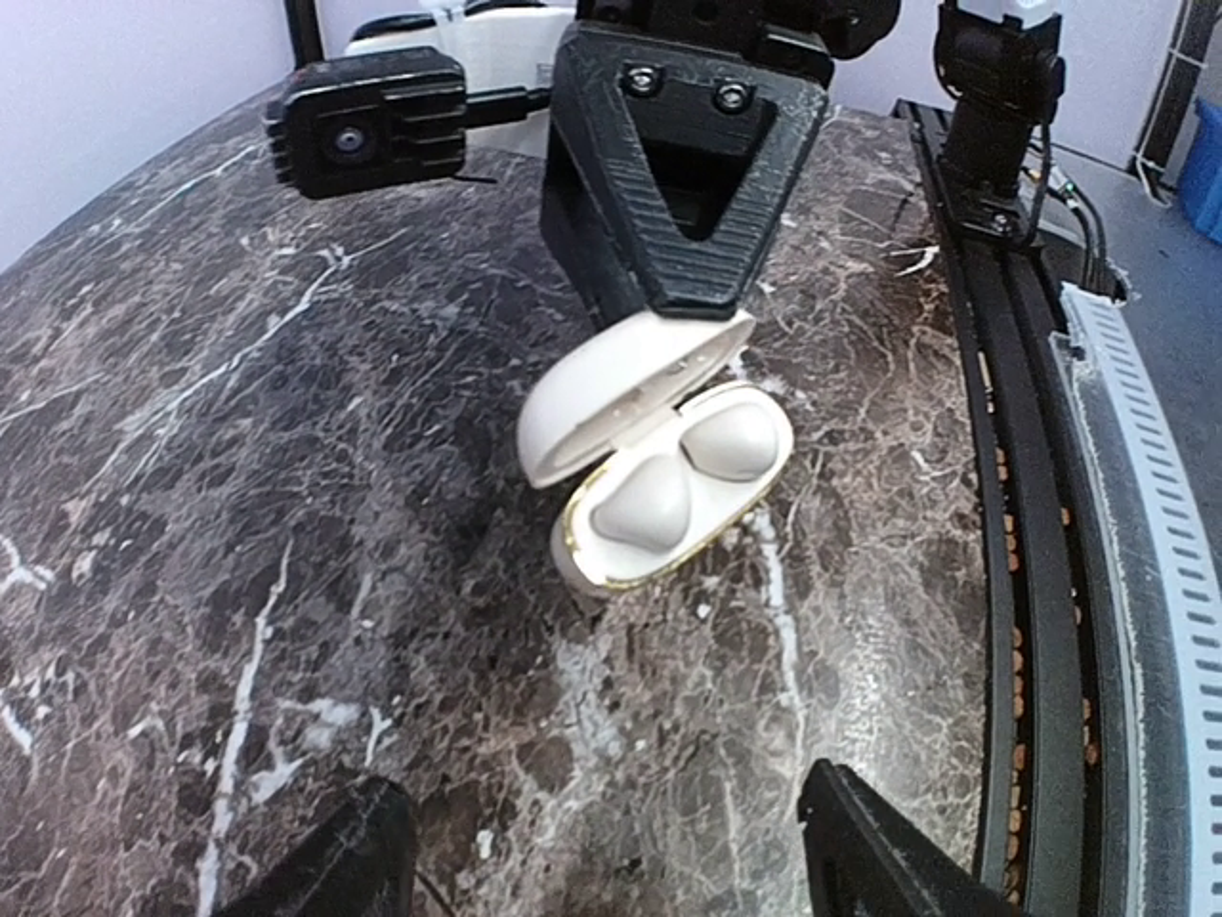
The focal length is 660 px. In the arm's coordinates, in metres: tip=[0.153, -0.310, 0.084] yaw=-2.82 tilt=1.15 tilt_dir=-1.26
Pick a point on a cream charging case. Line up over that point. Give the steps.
Cream charging case: at (684, 469)
Spot straight below the gripper: (604, 864)
Offset right in the image ≈ 0.014 m
Offset up in the image ≈ 0.057 m
Image right, in the arm's axes = (cos(yaw), sin(yaw)) = (cos(-2.82), sin(-2.82)) = (-0.949, -0.316)
Image up, in the arm's axes = (-sin(yaw), cos(yaw)) = (0.316, -0.949)
Move = offset right × image right + offset up × image up = 0.014 × (-0.949, -0.316) + 0.057 × (0.316, -0.949) = (0.005, -0.059) m
New position = tip + move = (0.153, -0.310) + (0.005, -0.059) = (0.158, -0.369) m
Distance to move = √(0.005² + (-0.059)²) = 0.059 m
Lined up before the move (within 0.02 m)? 0.059 ≥ 0.02, so no
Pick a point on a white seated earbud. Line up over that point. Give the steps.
White seated earbud: at (646, 514)
Spot straight below the gripper: (604, 864)
Offset right in the image ≈ 0.006 m
Offset up in the image ≈ 0.046 m
Image right, in the arm's axes = (cos(yaw), sin(yaw)) = (cos(-2.82), sin(-2.82)) = (-0.949, -0.316)
Image up, in the arm's axes = (-sin(yaw), cos(yaw)) = (0.316, -0.949)
Move = offset right × image right + offset up × image up = 0.006 × (-0.949, -0.316) + 0.046 × (0.316, -0.949) = (0.009, -0.046) m
New position = tip + move = (0.153, -0.310) + (0.009, -0.046) = (0.162, -0.356) m
Distance to move = √(0.009² + (-0.046)²) = 0.047 m
Lined up before the move (within 0.02 m)? 0.047 ≥ 0.02, so no
